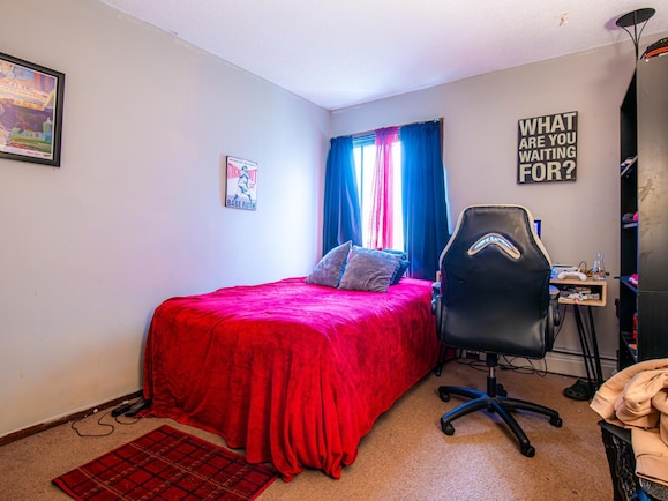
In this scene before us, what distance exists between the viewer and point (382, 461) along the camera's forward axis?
1738mm

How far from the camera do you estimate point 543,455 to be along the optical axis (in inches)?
69.7

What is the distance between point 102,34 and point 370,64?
192 cm

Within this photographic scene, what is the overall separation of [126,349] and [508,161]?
10.8 feet

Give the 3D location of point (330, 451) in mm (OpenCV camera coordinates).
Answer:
(-13, 885, 1616)

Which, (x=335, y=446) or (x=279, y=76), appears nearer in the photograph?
(x=335, y=446)

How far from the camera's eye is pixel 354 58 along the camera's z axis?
3.00 m

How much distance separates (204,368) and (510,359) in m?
2.51

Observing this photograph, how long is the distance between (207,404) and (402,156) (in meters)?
2.75

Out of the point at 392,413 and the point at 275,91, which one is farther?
the point at 275,91

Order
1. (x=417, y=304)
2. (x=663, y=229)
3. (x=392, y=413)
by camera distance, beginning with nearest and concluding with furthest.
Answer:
(x=663, y=229), (x=392, y=413), (x=417, y=304)

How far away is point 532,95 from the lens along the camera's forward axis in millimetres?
3011

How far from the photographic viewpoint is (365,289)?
9.37ft

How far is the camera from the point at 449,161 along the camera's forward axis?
343 centimetres

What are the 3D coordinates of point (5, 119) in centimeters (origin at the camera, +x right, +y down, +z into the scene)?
(-169, -67, 195)

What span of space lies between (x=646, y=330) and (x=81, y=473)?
2.66 meters

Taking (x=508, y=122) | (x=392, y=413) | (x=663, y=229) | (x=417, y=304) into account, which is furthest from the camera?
(x=508, y=122)

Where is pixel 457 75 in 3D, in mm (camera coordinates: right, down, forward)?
(1120, -1580, 3276)

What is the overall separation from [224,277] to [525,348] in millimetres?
2274

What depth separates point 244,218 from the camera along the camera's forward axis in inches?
128

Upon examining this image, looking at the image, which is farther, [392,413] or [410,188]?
[410,188]

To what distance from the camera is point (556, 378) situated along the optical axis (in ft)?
9.19

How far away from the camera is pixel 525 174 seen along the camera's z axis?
3.03 m
